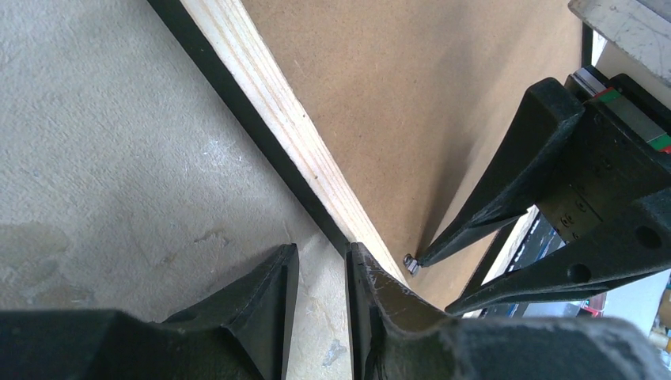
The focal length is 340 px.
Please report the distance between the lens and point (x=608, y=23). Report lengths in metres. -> 0.086 metres
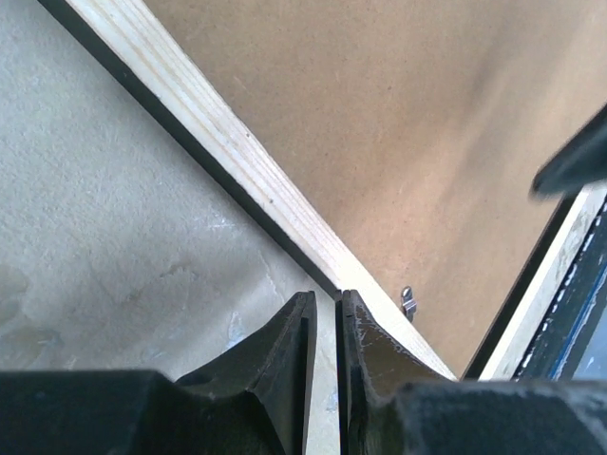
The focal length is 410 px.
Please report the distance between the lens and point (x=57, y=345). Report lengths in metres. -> 0.131 metres
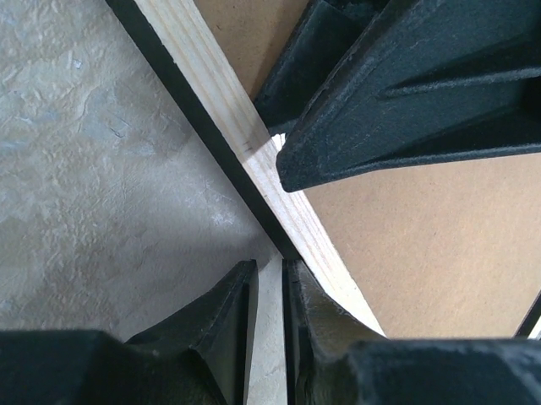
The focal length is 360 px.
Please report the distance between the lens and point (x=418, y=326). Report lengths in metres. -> 0.219 metres
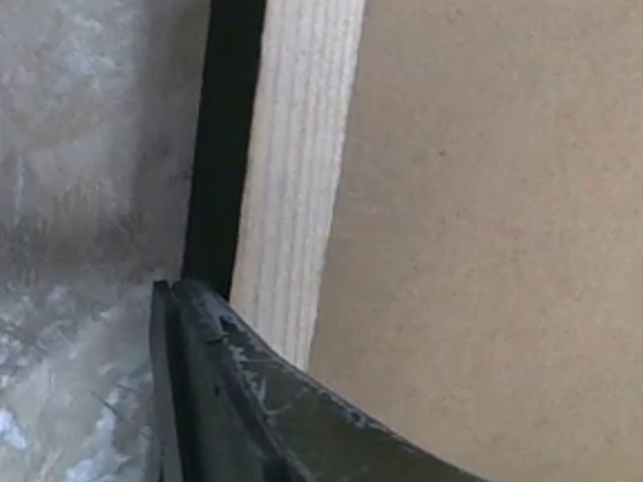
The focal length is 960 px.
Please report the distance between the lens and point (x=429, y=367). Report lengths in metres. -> 0.192 metres
